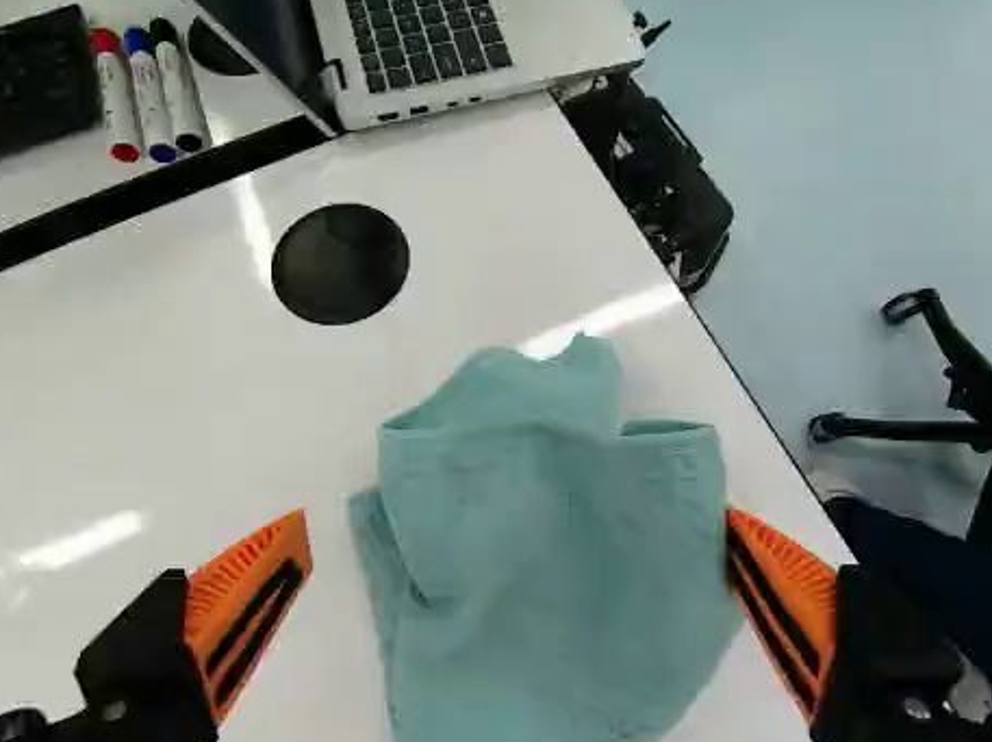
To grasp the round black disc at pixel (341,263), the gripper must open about 3.4 in.
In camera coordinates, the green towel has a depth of 9.0 in.
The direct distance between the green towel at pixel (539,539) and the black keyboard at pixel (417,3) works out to 15.6 in.
